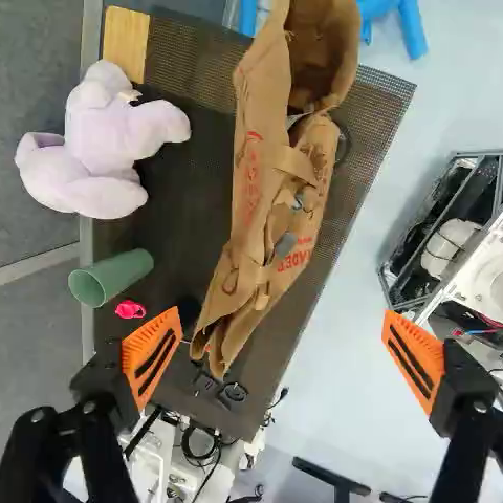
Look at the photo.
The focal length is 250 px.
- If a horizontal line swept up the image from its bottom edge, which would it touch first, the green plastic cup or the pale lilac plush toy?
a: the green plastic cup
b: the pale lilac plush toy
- a: the green plastic cup
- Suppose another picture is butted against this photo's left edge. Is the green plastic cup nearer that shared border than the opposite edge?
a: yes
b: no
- a: yes
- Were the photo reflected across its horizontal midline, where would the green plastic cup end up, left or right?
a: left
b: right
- a: left
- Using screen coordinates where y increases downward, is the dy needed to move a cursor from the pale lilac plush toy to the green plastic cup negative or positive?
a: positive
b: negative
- a: positive
